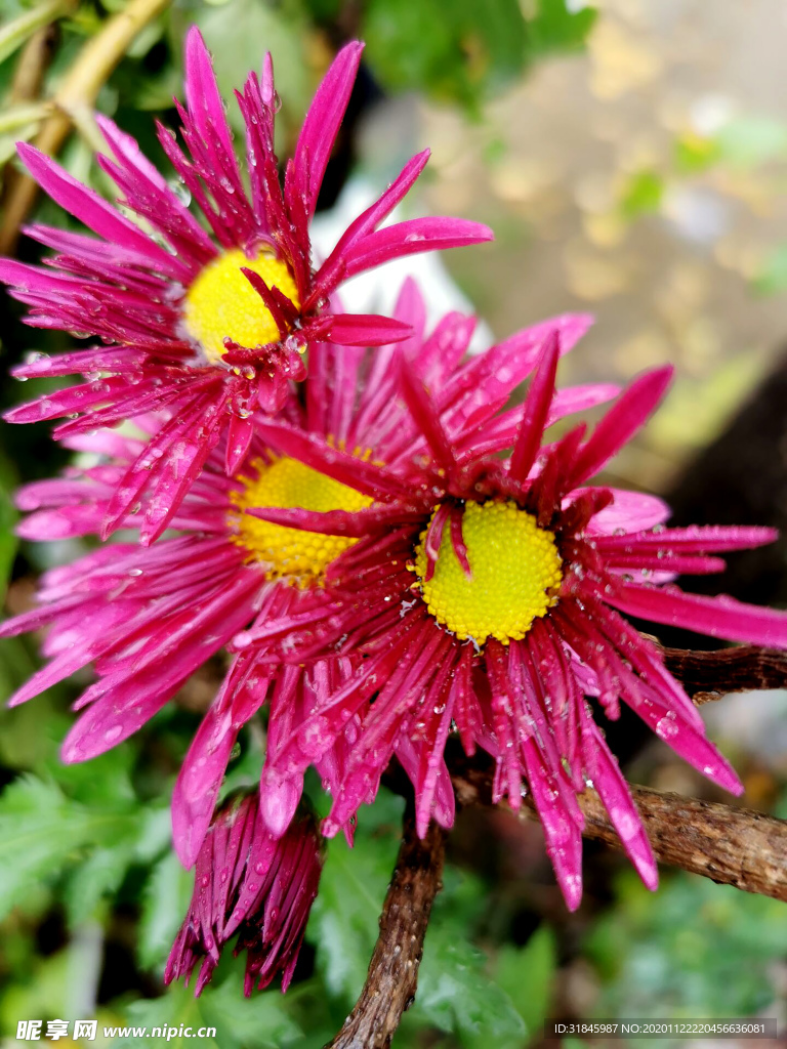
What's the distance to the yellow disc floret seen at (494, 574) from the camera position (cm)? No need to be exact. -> The z-distance from the camera to the yellow disc floret seen at (494, 574) is 12 centimeters.
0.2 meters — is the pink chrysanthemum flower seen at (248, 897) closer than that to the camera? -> Yes
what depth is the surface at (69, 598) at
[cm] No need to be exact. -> The surface at (69, 598) lies at roughly 13 centimeters from the camera.
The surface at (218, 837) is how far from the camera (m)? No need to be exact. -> The estimated depth of the surface at (218, 837) from the camera is 0.12 meters.
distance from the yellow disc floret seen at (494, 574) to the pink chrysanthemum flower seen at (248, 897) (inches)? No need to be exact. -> As the crow flies, the yellow disc floret seen at (494, 574) to the pink chrysanthemum flower seen at (248, 897) is 2 inches.
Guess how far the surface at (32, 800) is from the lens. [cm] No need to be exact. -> Looking through the camera, the surface at (32, 800) is about 16 centimeters away.
